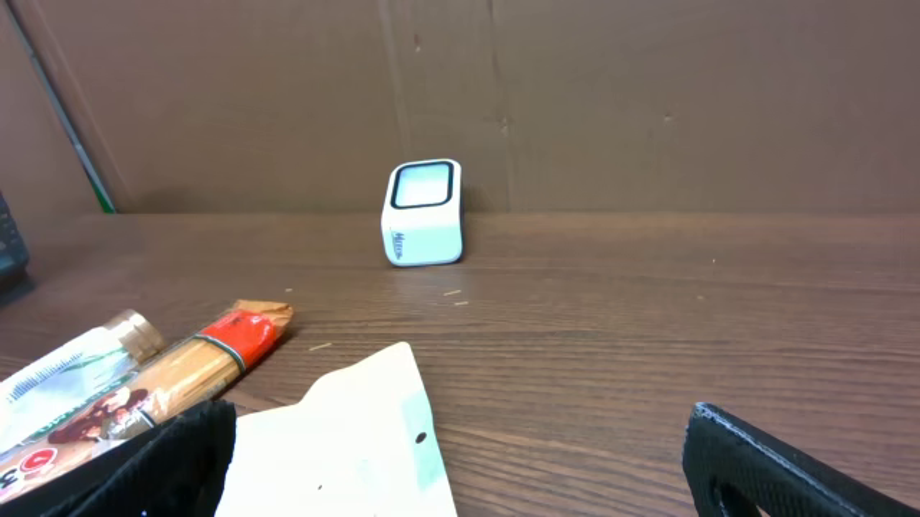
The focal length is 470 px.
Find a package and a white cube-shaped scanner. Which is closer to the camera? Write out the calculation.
Package: pixel (193, 371), depth: about 30.6 cm
White cube-shaped scanner: pixel (420, 221), depth: about 51.6 cm
Compare the depths: 30.6 < 51.6
Closer to the camera: package
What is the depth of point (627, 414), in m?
0.311
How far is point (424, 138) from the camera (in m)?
0.647
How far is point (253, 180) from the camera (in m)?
0.790
